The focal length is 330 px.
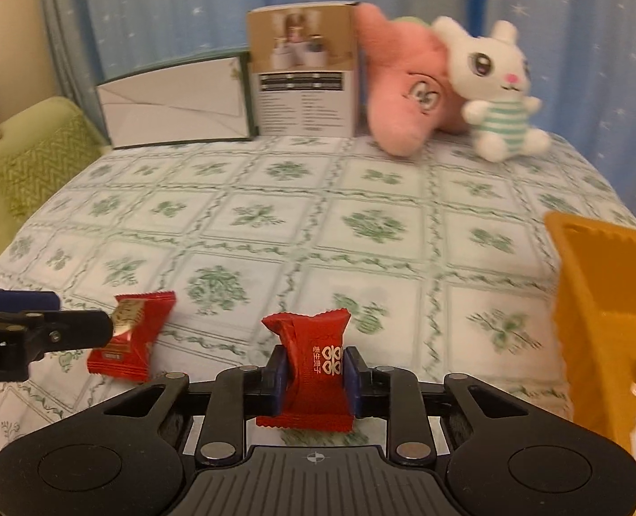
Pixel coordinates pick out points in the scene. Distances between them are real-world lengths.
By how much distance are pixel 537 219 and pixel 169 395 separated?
1.060ft

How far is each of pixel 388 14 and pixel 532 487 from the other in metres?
0.689

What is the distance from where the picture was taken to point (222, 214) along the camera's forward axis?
29.5 centimetres

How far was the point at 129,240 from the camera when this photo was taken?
11.01 inches

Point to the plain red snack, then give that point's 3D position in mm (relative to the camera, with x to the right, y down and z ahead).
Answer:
[313, 359], at (-2, 40, 130)

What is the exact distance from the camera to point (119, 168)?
0.415 m

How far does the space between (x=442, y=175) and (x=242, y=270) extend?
9.02 inches

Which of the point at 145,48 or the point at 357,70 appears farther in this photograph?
the point at 145,48

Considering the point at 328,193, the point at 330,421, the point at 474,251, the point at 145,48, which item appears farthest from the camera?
the point at 145,48

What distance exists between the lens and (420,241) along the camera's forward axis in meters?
0.253

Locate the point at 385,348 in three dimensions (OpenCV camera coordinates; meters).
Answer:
(0.039, 0.052, 0.187)

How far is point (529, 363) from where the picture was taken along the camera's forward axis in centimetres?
16.8

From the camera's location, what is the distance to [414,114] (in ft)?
1.134

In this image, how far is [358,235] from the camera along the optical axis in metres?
0.261

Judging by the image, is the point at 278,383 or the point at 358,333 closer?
the point at 278,383

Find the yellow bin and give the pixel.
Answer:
(606,304)

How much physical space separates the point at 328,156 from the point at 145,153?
0.285m

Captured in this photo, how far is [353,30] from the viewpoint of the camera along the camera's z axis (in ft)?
1.088

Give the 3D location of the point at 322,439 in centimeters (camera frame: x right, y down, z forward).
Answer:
(0.3, 8.6, 14.3)
